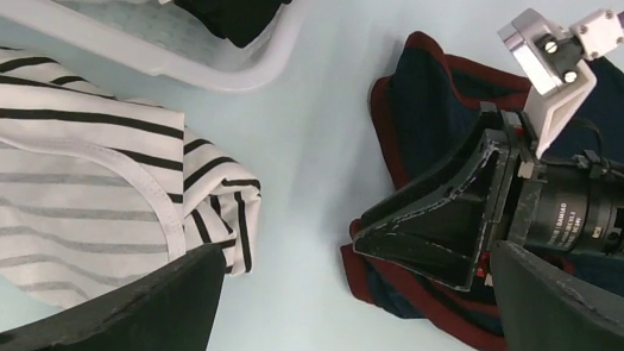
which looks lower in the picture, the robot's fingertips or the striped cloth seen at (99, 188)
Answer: the robot's fingertips
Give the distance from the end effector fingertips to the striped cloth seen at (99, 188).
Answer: 6.8 in
